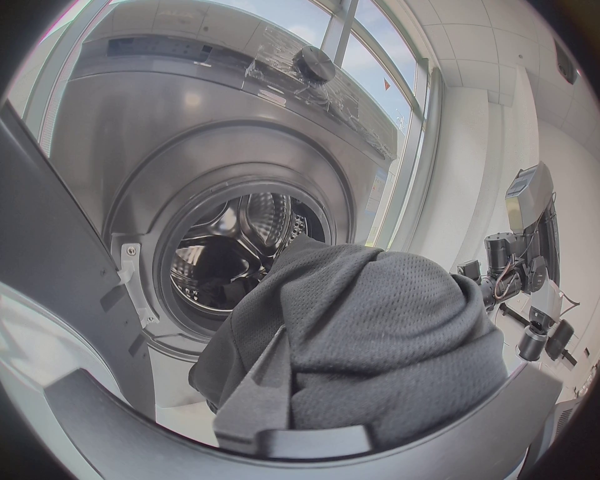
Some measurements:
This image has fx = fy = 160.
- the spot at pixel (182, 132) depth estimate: 4.8 inches
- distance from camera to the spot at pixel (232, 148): 6.5 inches
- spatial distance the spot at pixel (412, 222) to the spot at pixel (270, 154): 87.5 inches
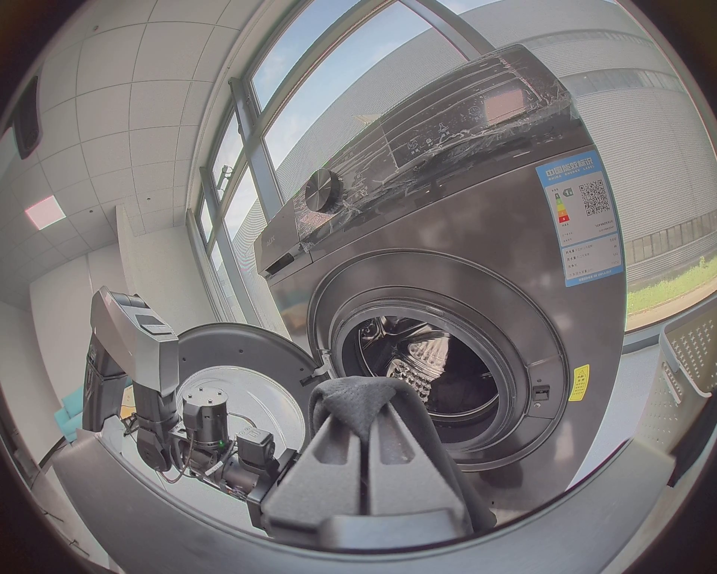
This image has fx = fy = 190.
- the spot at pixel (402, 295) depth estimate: 9.7 inches
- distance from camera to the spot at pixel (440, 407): 15.8 inches
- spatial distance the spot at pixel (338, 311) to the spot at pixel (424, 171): 9.8 inches
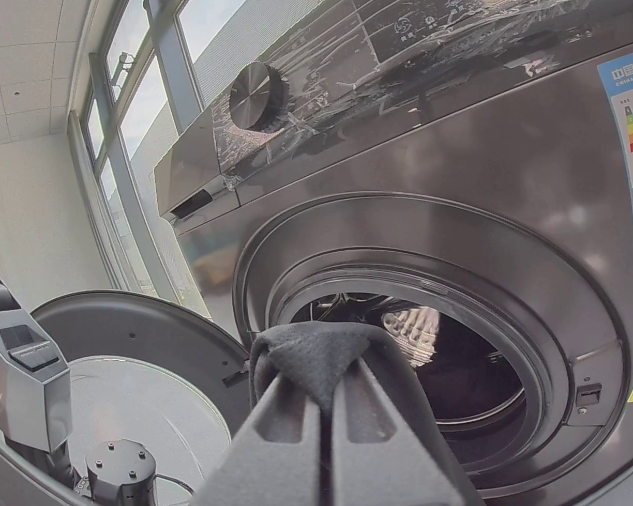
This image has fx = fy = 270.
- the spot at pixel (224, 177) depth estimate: 10.3 inches
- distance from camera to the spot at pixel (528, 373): 7.0 inches
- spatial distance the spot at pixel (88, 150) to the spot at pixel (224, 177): 158.7 inches
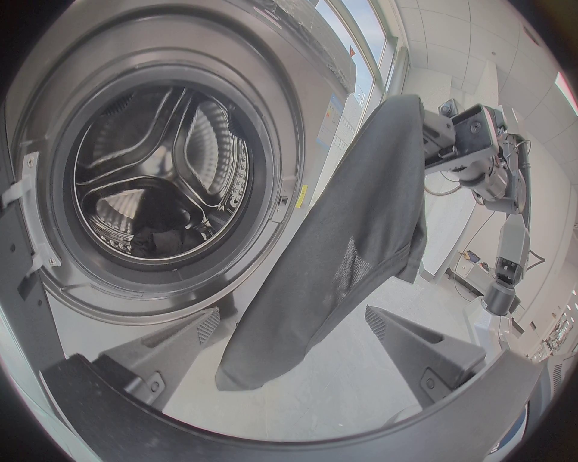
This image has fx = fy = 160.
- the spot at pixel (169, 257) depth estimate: 10.4 inches
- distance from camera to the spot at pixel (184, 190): 16.2 inches
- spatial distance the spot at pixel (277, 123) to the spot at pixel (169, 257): 12.5 inches
